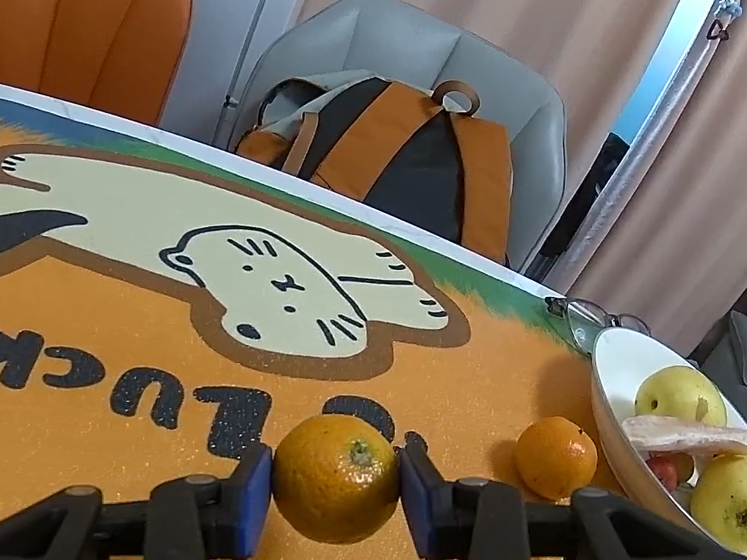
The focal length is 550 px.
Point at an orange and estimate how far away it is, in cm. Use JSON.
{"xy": [336, 485], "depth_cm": 13.2}
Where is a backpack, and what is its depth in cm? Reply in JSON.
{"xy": [385, 143], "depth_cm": 64.4}
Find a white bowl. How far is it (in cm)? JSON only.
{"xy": [626, 356], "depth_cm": 36.3}
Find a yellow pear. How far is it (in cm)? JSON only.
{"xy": [679, 392], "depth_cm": 30.1}
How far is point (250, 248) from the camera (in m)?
0.329
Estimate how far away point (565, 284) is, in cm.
164.7
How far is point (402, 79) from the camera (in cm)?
74.4
